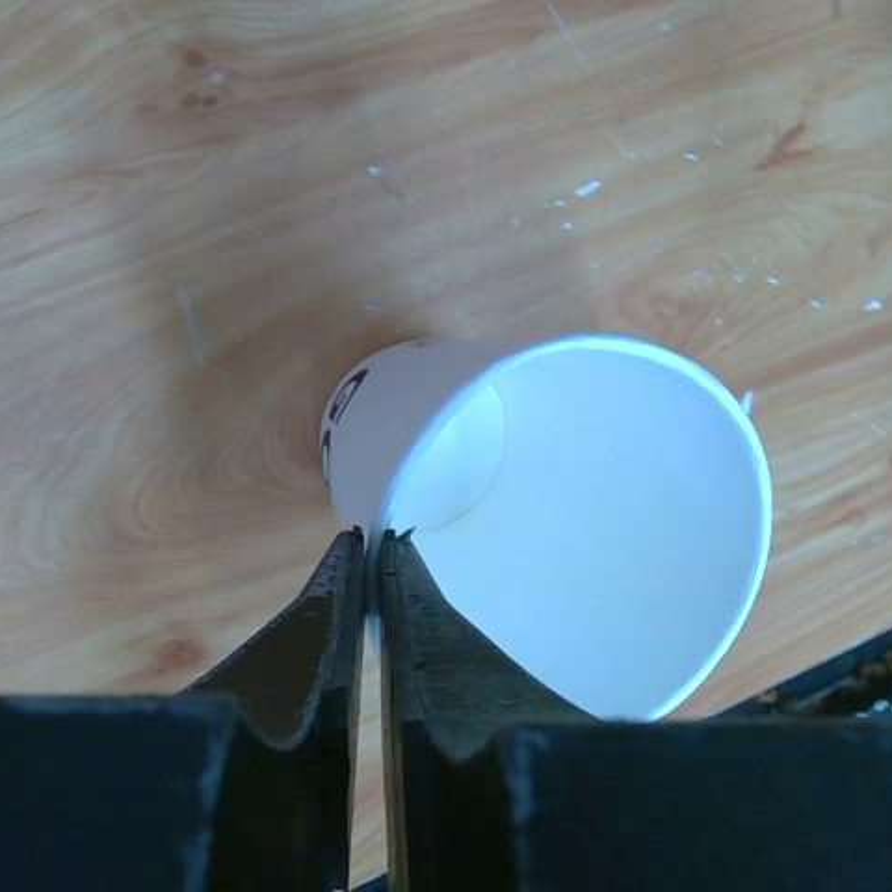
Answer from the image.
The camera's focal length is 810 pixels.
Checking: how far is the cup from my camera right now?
The distance from the camera to the cup is 21.0cm.
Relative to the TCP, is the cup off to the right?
yes
